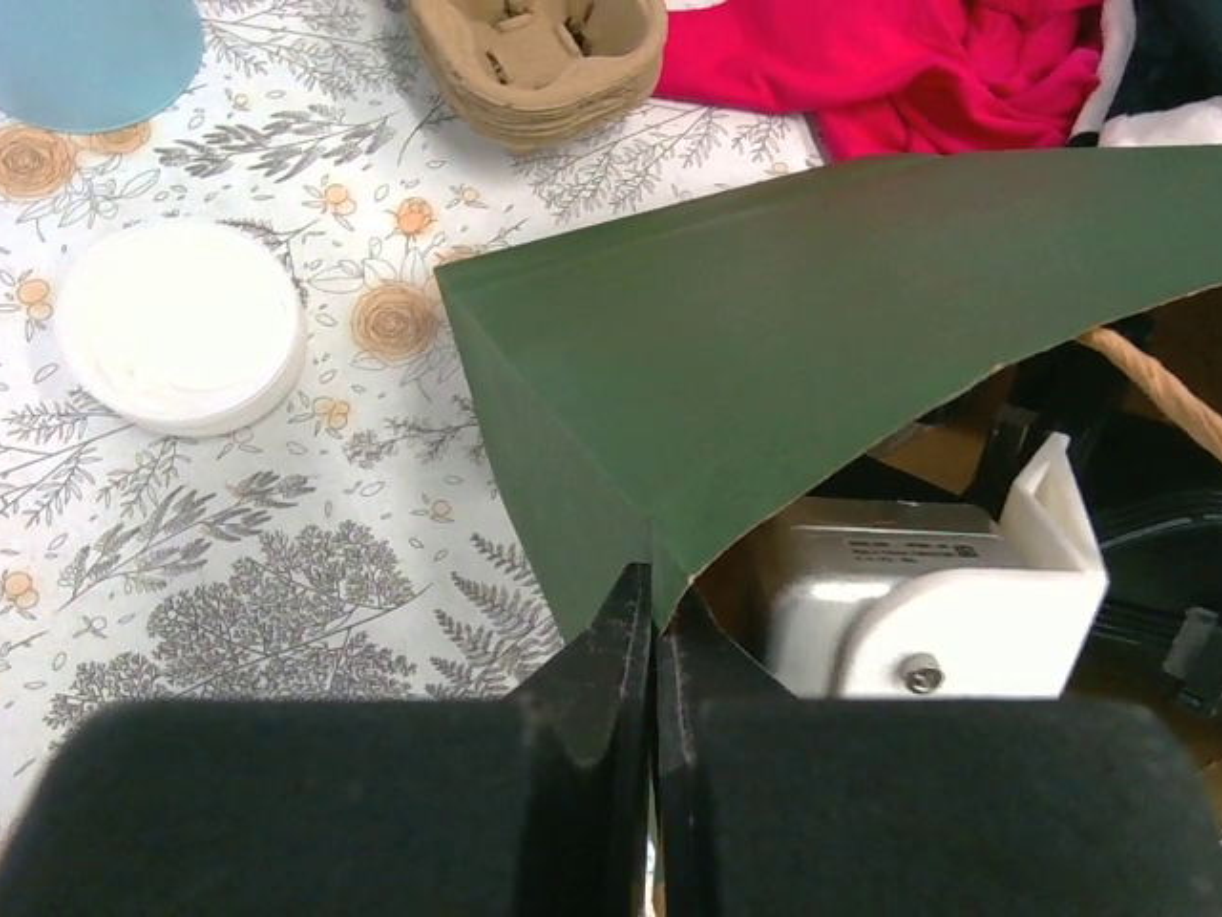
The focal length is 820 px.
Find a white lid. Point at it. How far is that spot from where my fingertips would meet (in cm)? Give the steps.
Where the fingertips would meet: pixel (660, 571), depth ≈ 14.9 cm
White lid: pixel (182, 333), depth ≈ 34.5 cm
Ahead = object depth − fingertip depth = 34.5 − 14.9 = 19.6 cm
Right of the fingertips ≈ -20.5 cm
Down from the fingertips ≈ -7.5 cm
Distance = √(ahead² + right² + down²) = √(19.6² + (-20.5)² + (-7.5)²) = 29.3 cm
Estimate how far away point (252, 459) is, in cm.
36.8
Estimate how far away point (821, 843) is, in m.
0.031
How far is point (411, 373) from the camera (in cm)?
38.8
